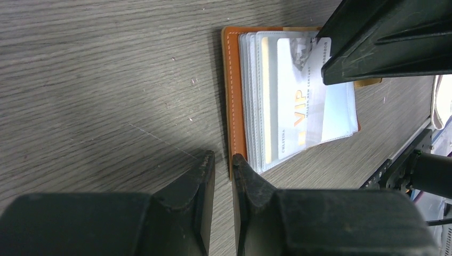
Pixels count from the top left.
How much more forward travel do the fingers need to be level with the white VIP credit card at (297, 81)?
5.0 centimeters.
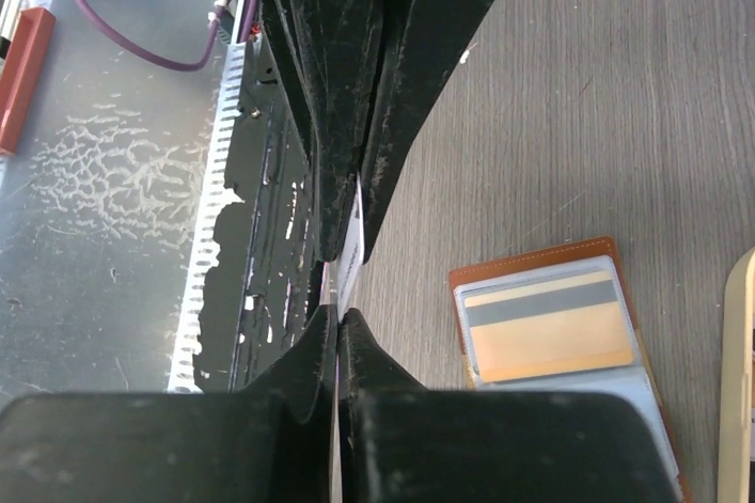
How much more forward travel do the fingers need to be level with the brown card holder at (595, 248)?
10.3 centimeters.
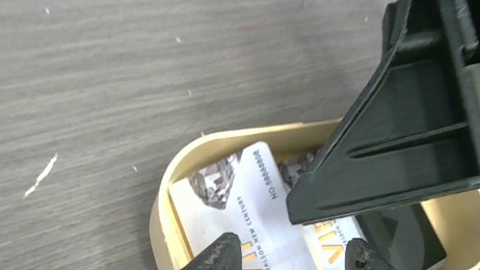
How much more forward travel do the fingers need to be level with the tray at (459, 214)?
8.4 centimeters.
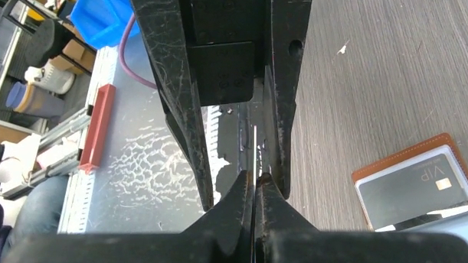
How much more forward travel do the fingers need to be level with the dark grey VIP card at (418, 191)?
7.4 centimeters.
